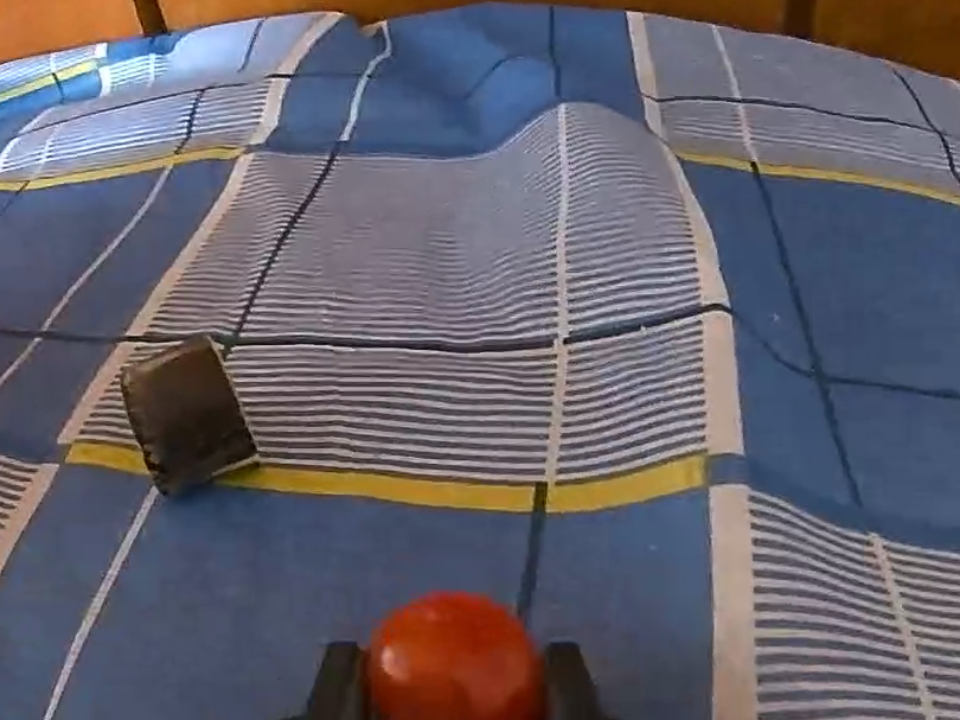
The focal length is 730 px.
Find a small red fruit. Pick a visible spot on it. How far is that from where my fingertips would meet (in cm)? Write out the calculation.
Where the fingertips would meet: pixel (455, 668), depth ≈ 12.9 cm
Small red fruit: pixel (455, 676), depth ≈ 10.7 cm
Forward = object depth - fingertip depth = 10.7 - 12.9 = -2.2 cm
Right of the fingertips ≈ 0.0 cm
Down from the fingertips ≈ -0.5 cm
Total distance = sqrt(forward^2 + right^2 + down^2) = sqrt((-2.2)^2 + 0.0^2 + (-0.5)^2) = 2.3 cm
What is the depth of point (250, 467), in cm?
16.9
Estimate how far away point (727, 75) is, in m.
0.26
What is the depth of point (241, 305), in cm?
21.1
